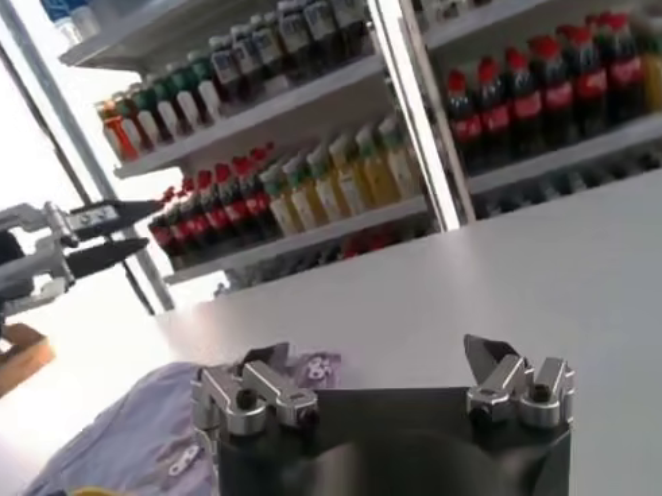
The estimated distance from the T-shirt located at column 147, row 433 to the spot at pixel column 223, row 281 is 1.29 m.
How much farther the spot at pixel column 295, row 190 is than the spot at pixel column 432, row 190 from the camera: 0.24 m.
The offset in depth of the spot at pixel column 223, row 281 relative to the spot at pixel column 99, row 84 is -0.31 m.
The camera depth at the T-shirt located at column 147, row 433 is 0.44 m.
